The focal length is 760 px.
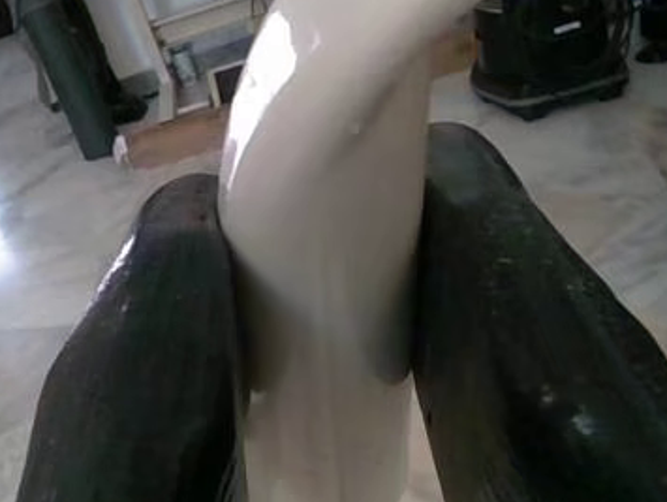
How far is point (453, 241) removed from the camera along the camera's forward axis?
0.074 m

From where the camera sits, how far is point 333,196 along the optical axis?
0.219 ft

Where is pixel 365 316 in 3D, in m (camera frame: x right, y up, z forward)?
(0.003, -0.007, 0.078)

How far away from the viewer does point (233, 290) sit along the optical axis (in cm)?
7.4

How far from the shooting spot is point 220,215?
2.96 inches

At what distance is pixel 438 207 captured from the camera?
0.255ft

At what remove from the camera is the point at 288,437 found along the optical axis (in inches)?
3.65

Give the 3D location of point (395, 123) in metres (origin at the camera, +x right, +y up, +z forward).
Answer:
(0.005, 0.011, 0.067)

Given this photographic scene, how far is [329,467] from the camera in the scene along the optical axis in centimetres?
9.8

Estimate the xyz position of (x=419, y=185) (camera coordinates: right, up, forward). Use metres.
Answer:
(0.008, 0.006, 0.072)

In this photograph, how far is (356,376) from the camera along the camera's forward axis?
0.085m

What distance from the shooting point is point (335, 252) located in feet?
0.231
